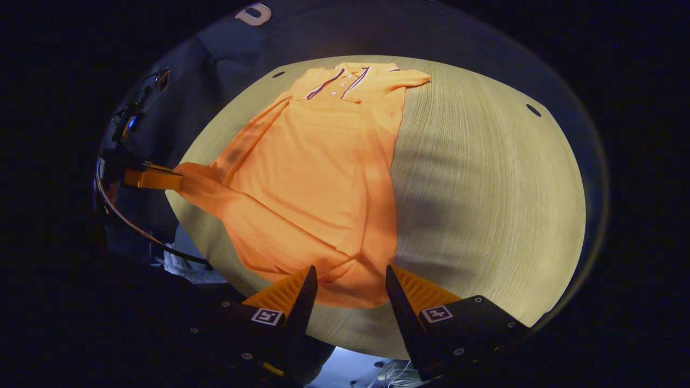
**Find the distance between point (488, 194) and the camera.**
147 millimeters.

**How far back from point (245, 284) is point (244, 157) along the optical axis?**
79 millimeters.

**Point (244, 157) and point (387, 238): distance?**
254 millimeters.

**Along the viewing direction, how far away is point (387, 238)?**
155 millimeters.

**Let me know how far beyond point (283, 257) point (408, 143) sits along the viewing direction.**
26 millimeters.

